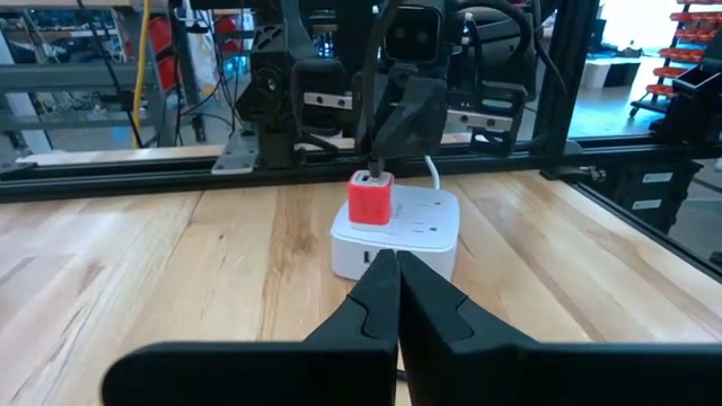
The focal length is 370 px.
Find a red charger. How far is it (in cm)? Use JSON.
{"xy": [370, 202], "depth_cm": 27.2}
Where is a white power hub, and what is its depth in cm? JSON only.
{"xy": [397, 230], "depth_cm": 27.5}
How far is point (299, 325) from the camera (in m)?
0.254
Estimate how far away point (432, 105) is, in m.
0.268
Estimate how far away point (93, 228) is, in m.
0.370
